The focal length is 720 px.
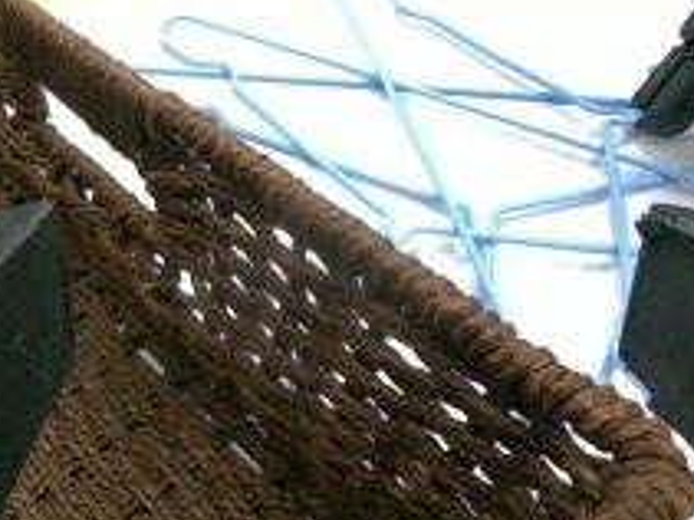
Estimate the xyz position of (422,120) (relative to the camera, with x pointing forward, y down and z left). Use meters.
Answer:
(0.380, -0.072, -0.039)

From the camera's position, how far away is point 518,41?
1.447 ft

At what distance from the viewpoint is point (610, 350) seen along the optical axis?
27.9 centimetres

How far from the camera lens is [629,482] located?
10.7 cm

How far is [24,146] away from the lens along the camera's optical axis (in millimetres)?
263

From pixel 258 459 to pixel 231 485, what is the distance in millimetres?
13

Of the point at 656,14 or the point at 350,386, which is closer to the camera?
the point at 350,386

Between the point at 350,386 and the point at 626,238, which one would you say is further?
the point at 626,238

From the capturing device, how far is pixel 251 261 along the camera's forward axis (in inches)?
7.11

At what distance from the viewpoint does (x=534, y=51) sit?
1.424ft

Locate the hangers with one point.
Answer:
(462,159)

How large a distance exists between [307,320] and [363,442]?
32 mm

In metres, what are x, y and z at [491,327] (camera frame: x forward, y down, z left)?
(0.128, 0.012, -0.025)

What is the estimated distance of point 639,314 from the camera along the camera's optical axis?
101 mm

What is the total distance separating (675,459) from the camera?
0.355ft

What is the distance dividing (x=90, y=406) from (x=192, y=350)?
0.172 feet

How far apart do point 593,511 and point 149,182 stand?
5.50 inches

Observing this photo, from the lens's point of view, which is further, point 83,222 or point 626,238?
point 626,238
